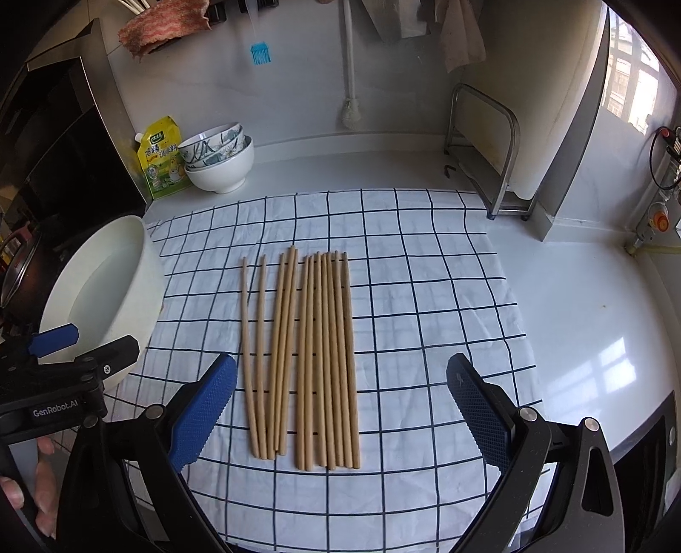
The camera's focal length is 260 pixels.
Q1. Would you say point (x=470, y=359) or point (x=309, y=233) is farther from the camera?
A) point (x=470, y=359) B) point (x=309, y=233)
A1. B)

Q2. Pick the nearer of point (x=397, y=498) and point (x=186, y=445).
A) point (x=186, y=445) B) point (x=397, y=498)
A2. A)

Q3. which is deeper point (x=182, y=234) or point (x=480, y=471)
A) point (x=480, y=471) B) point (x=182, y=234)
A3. B)

